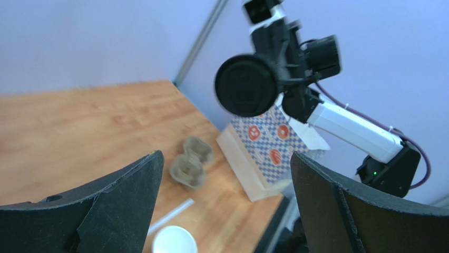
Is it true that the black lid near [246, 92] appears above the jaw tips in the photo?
Yes.
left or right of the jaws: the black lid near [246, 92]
Right, no doubt.
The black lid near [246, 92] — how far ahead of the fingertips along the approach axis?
0.146 m along the approach axis.
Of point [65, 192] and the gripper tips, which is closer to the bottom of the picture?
Point [65, 192] is nearer the bottom of the picture than the gripper tips.
